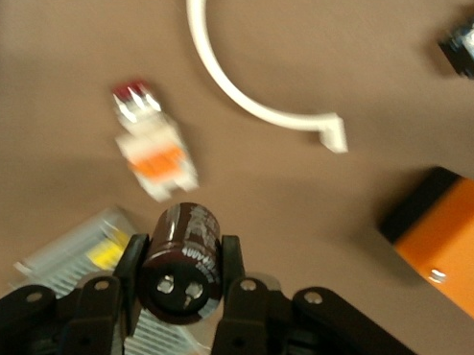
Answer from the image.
Looking at this image, is the capacitor @ (181, 261) too wide for a gripper whose fingers open to 0.5 inches?
=> Yep.
What is the depth of the capacitor @ (181, 261) relative to the white-orange lamp @ (155, 153), as seen from the camera: closer or farther?
=> Closer.
